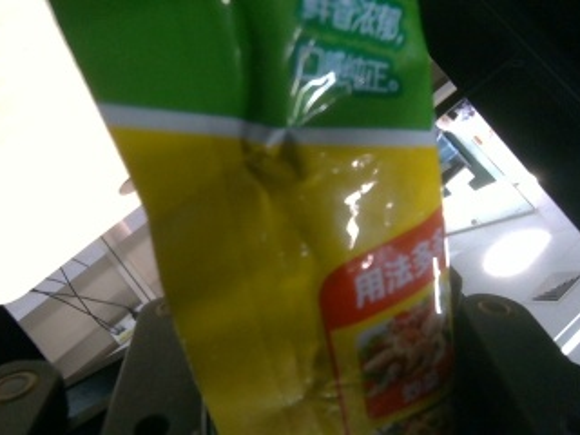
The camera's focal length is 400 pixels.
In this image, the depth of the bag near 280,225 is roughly 0.06 m.
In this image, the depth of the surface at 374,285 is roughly 0.06 m.
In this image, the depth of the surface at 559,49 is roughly 1.54 m.
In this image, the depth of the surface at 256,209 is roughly 0.06 m.
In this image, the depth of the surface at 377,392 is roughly 0.06 m.
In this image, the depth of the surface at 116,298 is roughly 1.56 m.
